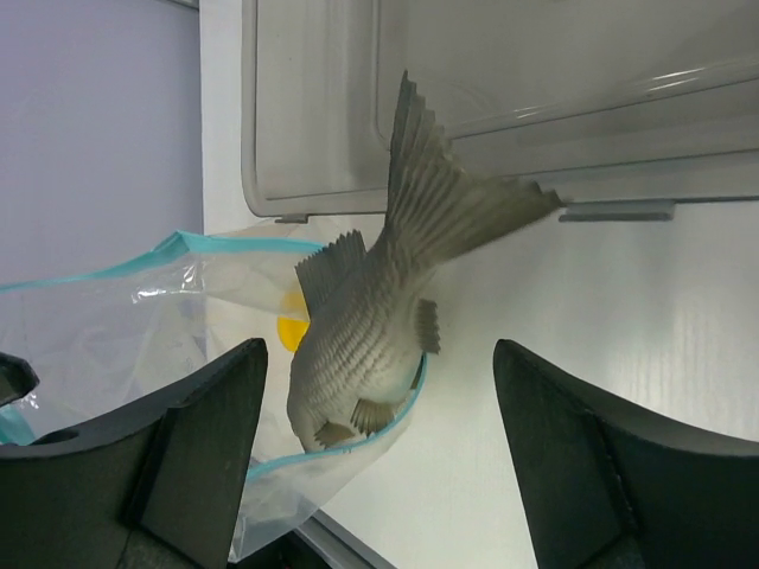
Any grey fish in view?
Yes

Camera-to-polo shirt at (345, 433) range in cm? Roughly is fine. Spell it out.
No polo shirt visible

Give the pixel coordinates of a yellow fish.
No yellow fish in view

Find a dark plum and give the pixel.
No dark plum visible

